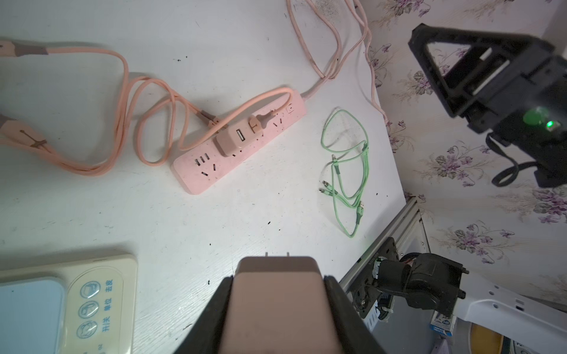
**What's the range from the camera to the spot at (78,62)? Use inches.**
The depth is 7.6 in.

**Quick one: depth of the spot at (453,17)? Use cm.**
47.9 cm.

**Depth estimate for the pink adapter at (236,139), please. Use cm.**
About 20.8 cm from the camera.

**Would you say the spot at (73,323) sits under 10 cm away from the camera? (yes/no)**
No.

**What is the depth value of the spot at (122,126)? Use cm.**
Roughly 20.7 cm.

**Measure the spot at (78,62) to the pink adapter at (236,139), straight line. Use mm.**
Roughly 167 mm.

